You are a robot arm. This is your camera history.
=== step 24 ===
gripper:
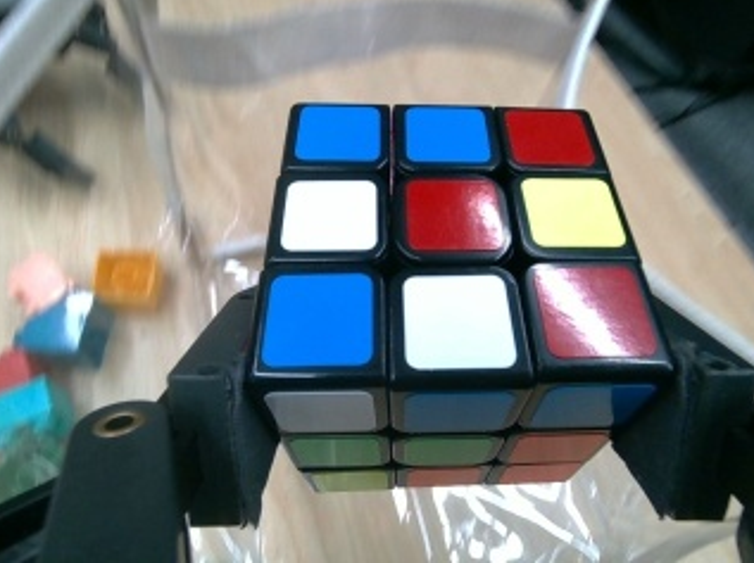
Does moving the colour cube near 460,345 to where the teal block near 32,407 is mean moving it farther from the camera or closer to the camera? Farther
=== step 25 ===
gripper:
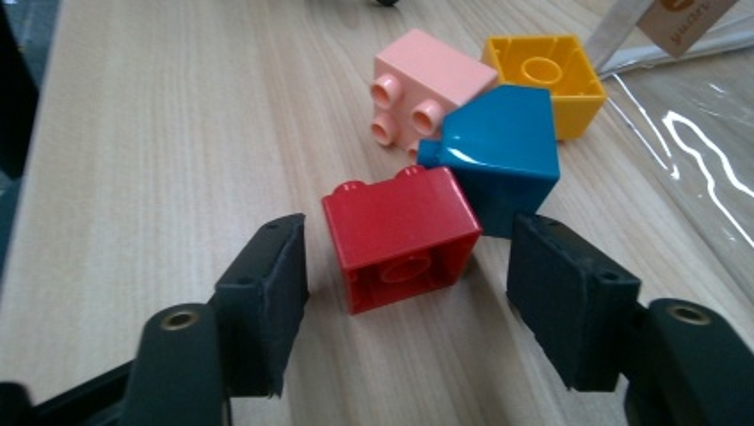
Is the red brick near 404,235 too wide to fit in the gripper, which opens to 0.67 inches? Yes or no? Yes
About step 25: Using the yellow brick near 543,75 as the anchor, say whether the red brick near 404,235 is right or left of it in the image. Left
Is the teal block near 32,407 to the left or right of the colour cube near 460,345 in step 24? Left
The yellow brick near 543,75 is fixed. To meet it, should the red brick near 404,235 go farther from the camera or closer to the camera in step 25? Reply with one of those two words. Farther
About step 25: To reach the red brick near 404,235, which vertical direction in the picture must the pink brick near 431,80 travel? Down
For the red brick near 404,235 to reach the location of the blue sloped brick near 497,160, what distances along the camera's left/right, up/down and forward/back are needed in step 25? Right: 0.9 inches / up: 0.7 inches / forward: 0.4 inches
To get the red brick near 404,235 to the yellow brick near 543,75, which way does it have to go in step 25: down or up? Up
